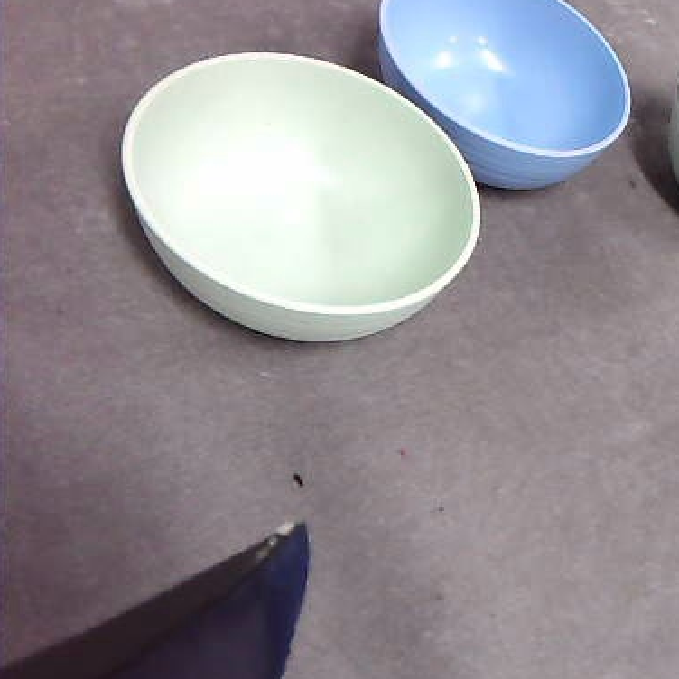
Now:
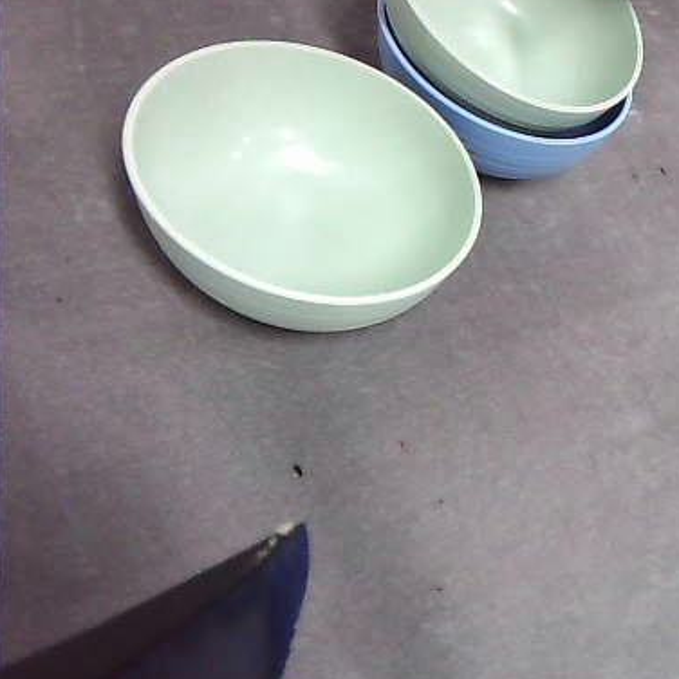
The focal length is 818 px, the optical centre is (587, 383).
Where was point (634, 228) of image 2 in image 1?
[633, 235]
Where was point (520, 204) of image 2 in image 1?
[520, 213]
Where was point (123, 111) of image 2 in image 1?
[124, 122]
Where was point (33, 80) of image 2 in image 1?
[33, 93]
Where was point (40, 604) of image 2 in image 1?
[41, 615]
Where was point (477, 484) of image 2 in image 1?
[477, 492]
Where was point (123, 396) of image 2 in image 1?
[124, 407]
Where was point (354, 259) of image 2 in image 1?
[354, 268]
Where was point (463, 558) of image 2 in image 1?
[463, 567]
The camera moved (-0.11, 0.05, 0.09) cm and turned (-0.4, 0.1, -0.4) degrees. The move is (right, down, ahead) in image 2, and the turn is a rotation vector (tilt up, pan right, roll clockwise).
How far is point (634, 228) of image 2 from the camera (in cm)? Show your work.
In image 1: (633, 235)
Lens distortion: small
Without the rotation = (633, 235) rotated by (0.4, -0.1, 0.4) degrees = (633, 229)
Disparity in x = 633 - 634 = -1 px, too small to triangulate
Estimated depth ~ 48.0 cm
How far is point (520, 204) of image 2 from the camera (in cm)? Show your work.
In image 1: (520, 213)
Lens distortion: small
Without the rotation = (520, 213) rotated by (0.4, -0.1, 0.4) degrees = (520, 207)
Disparity in y = 207 - 204 = 3 px, too small to triangulate
Estimated depth ~ 45.1 cm
